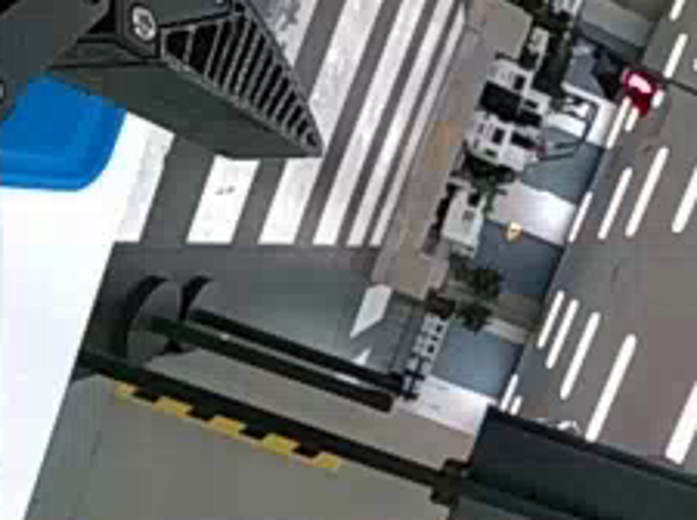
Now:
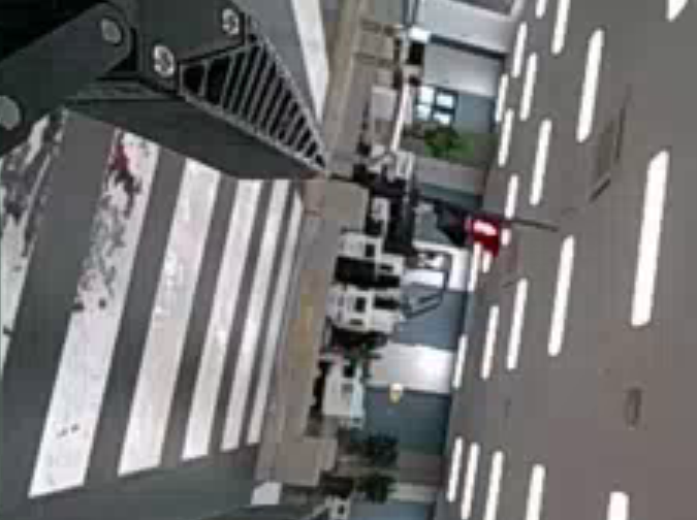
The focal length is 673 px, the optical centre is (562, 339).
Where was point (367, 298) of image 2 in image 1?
[505, 131]
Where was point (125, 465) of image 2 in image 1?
[265, 236]
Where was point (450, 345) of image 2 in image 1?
[575, 198]
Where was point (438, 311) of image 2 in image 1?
[571, 160]
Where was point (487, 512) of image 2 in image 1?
[572, 365]
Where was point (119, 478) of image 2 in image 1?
[258, 245]
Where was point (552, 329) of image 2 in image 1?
[682, 205]
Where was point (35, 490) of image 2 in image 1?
[191, 237]
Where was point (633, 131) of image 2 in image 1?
out of view
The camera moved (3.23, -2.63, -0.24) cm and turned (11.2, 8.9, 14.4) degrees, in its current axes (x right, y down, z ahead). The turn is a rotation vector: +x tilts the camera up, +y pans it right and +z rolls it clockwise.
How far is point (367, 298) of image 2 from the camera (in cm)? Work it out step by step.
Match in image 1: (505, 131)
Lens distortion: small
Without the rotation = (505, 131) rotated by (-11.2, -8.9, -14.4) degrees = (369, 297)
Disparity in x = 369 - 367 = 2 px, too small to triangulate
Depth ≈ 857.6 cm
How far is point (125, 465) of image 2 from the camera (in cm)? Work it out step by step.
Match in image 1: (265, 236)
Lens distortion: small
Without the rotation = (265, 236) rotated by (-11.2, -8.9, -14.4) degrees = (129, 462)
Disparity in x = 129 - 125 = 4 px, too small to triangulate
Depth ≈ 277.7 cm
